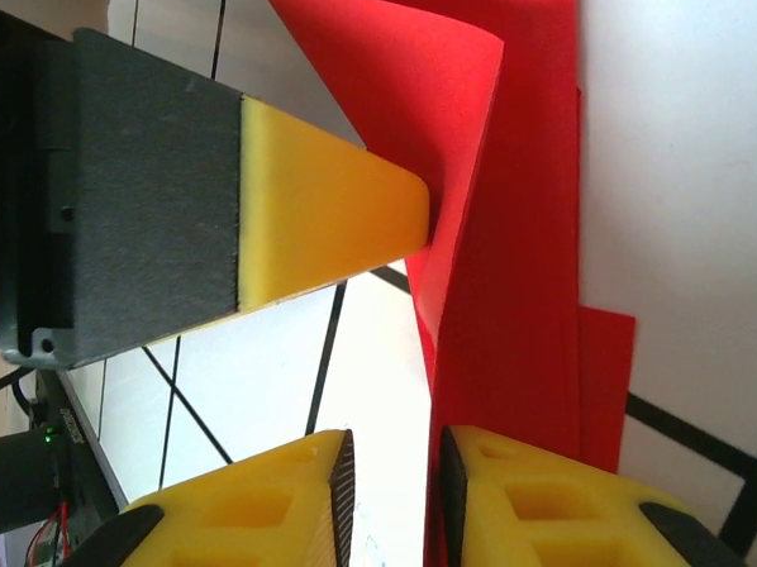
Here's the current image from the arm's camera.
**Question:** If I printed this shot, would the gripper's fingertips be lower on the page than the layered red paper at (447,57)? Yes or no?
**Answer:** Yes.

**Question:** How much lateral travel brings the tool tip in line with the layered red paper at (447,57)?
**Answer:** Right by 1.0 centimeters.

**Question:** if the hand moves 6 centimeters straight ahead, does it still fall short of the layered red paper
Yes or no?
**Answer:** No.

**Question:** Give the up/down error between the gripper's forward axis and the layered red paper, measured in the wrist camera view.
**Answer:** Up by 6.5 centimeters.

